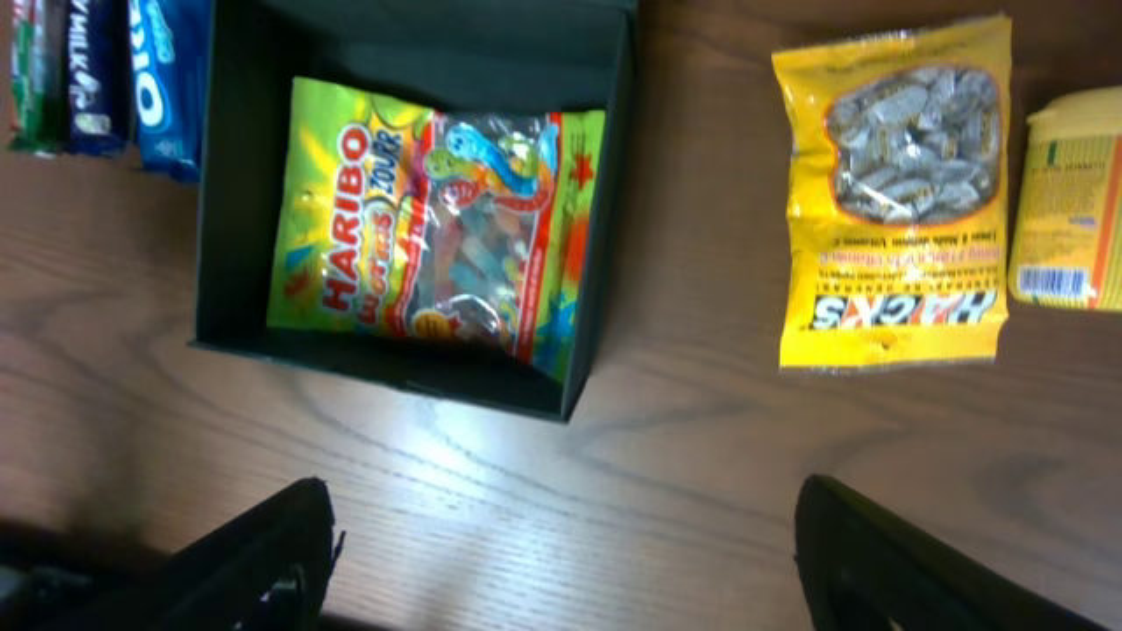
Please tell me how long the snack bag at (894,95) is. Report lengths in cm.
16.2
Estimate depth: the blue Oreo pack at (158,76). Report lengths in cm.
31.4
